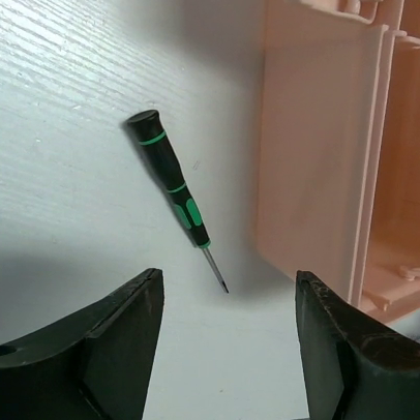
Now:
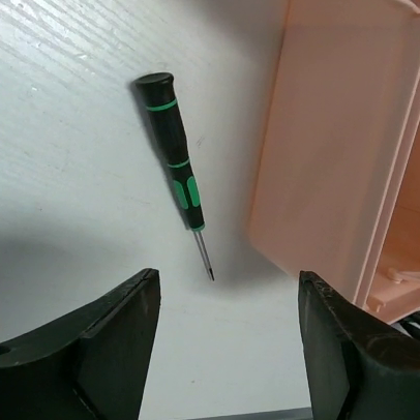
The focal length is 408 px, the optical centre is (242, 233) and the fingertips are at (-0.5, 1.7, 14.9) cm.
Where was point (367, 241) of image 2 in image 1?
[353, 242]
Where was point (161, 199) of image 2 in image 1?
[166, 222]
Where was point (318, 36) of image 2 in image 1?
[291, 55]
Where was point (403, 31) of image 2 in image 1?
[361, 41]
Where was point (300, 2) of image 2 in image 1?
[274, 25]
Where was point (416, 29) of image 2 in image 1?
[370, 38]
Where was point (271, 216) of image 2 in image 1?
[273, 227]
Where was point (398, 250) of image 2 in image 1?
out of view
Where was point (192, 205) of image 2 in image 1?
[195, 224]
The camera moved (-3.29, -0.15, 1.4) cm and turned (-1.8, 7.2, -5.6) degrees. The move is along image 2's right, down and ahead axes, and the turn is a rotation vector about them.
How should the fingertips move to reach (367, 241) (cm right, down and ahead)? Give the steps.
Match in image 1: (353, 242)
Lens distortion: small
With the camera's turn undone = (353, 242) rotated by (1.8, -7.2, 5.6) degrees = (299, 237)
Parallax in x = 299 - 367 = -68 px
Pixels from centre = 299 - 242 = 57 px
Depth = (focal length · move right - pixels from centre · move ahead) / parallax = (408 · (-3.29) - 57 · 1.4) / (-68) = (-1342.32 - 79.8) / (-68) = -1422.12 / (-68) = 20.9 cm
Right of the camera = (x - centre x) · depth / focal length = (367 - 242) · 20.9 / 408 = 6.4 cm
Down from the camera = (y - centre y) · depth / focal length = (241 - 233) · 20.9 / 408 = 0.4 cm
Offset = (right, down, depth) - fingertips = (6.4, 0.4, 20.9) - (-0.5, 1.7, 14.9) = (6.9, -1.3, 6.0) cm
If I closed now, would that point be between the fingertips? no
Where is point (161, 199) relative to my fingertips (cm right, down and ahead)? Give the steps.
Match in image 1: (166, 222)
Lens distortion: small
With the camera's turn undone = (166, 222) rotated by (1.8, -7.2, 5.6) degrees = (113, 198)
Parallax in x = 113 - 161 = -48 px
Pixels from centre = 113 - 242 = -129 px
Depth = (focal length · move right - pixels from centre · move ahead) / parallax = (408 · (-3.29) - (-129) · 1.4) / (-48) = (-1342.32 - (-180.6)) / (-48) = -1161.72 / (-48) = 24.2 cm
Right of the camera = (x - centre x) · depth / focal length = (161 - 242) · 24.2 / 408 = -4.8 cm
Down from the camera = (y - centre y) · depth / focal length = (199 - 233) · 24.2 / 408 = -2.0 cm
Offset = (right, down, depth) - fingertips = (-4.8, -2.0, 24.2) - (-0.5, 1.7, 14.9) = (-4.3, -3.7, 9.3) cm
If I closed now, would that point be between the fingertips? no
